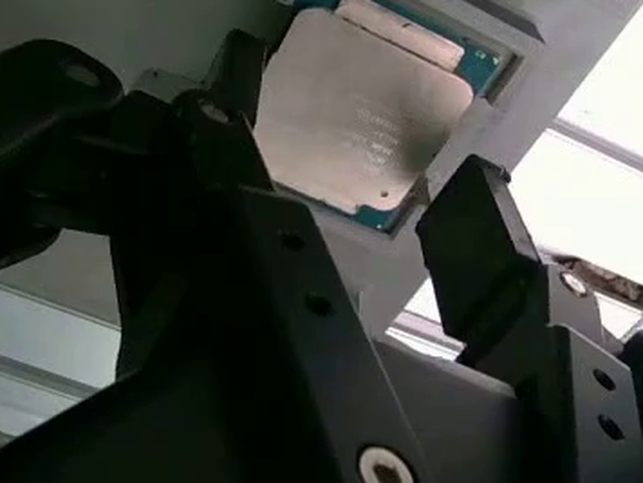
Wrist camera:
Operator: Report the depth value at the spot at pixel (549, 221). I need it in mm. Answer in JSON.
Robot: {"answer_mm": 199}
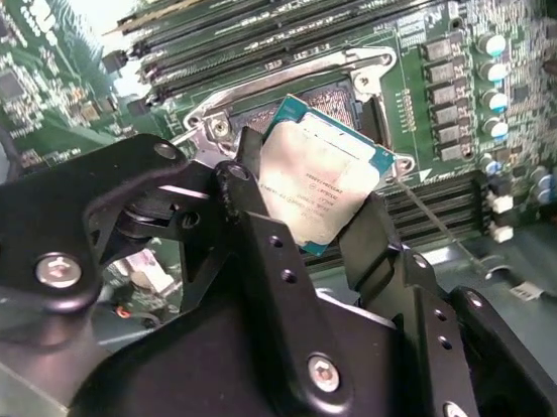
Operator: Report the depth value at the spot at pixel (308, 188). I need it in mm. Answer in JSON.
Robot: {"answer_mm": 145}
